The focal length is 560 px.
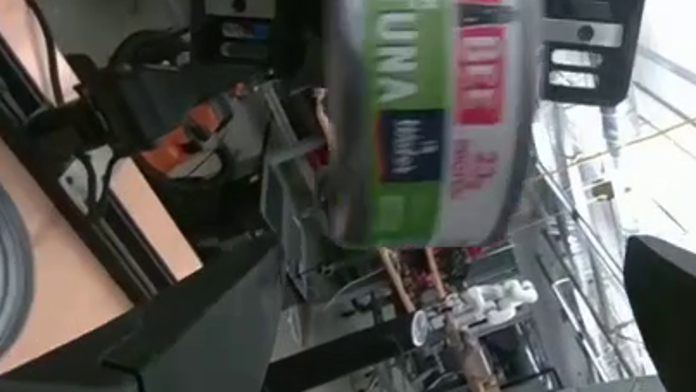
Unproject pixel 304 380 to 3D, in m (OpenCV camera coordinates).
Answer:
(-0.145, 0.648, 2.022)

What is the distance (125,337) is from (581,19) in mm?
208

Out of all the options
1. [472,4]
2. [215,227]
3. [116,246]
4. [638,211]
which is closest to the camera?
[472,4]

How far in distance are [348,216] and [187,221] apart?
2272mm

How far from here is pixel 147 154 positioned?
2008 millimetres

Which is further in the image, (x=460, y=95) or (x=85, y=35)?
(x=85, y=35)

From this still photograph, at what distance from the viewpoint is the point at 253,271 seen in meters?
0.09

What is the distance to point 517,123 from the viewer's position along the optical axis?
3.69 inches

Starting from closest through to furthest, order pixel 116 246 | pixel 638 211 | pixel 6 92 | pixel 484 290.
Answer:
pixel 6 92, pixel 116 246, pixel 484 290, pixel 638 211

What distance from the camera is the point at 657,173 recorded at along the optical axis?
3.92 metres

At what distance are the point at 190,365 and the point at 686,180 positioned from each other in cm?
426.3

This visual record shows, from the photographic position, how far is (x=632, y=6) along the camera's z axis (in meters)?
0.21

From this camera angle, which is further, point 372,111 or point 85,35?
point 85,35

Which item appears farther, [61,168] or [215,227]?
[215,227]

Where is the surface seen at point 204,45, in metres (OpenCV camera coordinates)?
(-0.059, -0.063, 0.233)

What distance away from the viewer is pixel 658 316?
0.09m

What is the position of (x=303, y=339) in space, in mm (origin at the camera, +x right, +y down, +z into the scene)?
(-261, 866, 3475)

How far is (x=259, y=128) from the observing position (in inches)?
154.08

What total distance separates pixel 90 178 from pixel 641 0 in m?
0.58

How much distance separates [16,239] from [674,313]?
0.21 m

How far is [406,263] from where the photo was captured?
3.76 metres

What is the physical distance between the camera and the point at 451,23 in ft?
0.29

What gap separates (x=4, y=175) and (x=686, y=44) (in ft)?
11.68
